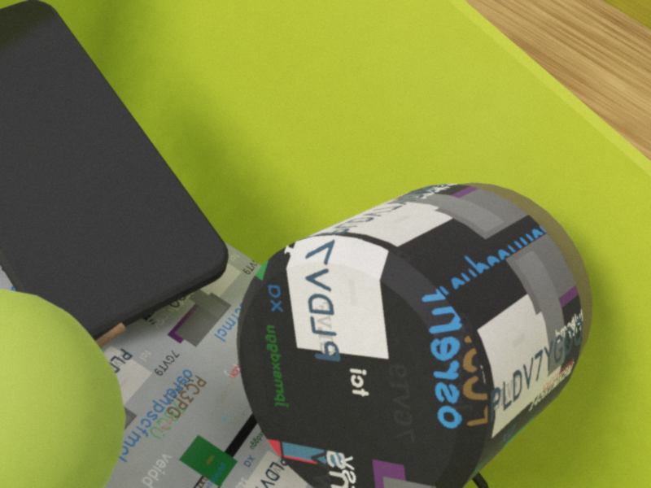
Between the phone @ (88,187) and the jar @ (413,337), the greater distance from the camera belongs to the phone.
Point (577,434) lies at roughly 42.6 cm from the camera.
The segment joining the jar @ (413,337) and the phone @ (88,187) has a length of 14.5 cm.
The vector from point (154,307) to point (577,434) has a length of 19.0 cm.
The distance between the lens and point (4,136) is 36.9 cm.
